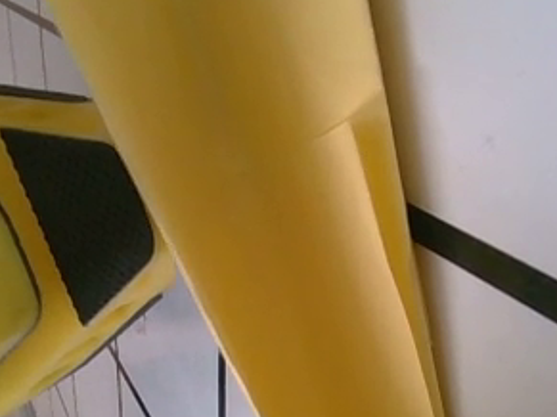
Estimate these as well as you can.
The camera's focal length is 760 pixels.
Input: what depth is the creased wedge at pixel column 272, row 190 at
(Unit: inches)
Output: 3.5
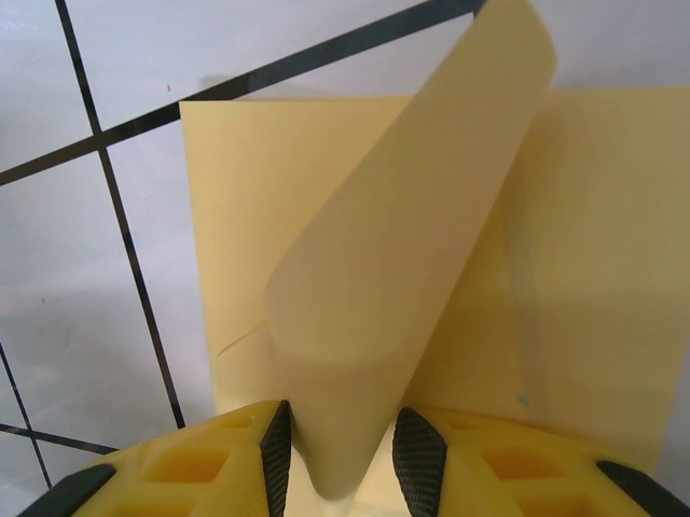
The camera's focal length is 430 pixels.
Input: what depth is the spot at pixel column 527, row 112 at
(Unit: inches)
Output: 2.4
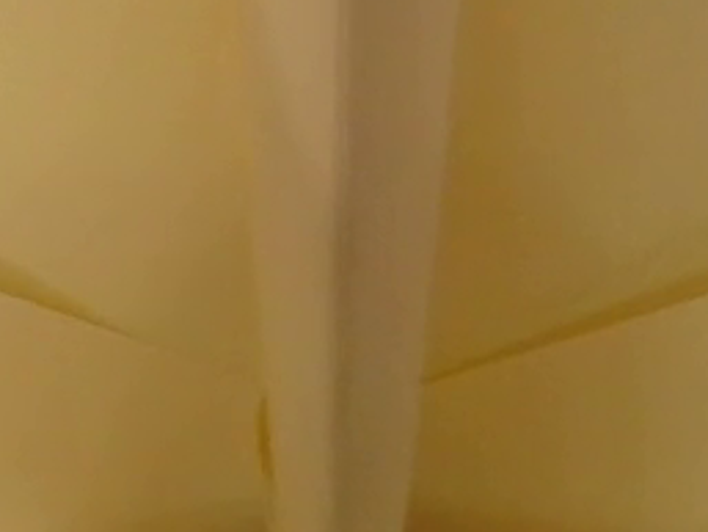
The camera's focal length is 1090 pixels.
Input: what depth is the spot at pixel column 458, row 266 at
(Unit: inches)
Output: 3.6
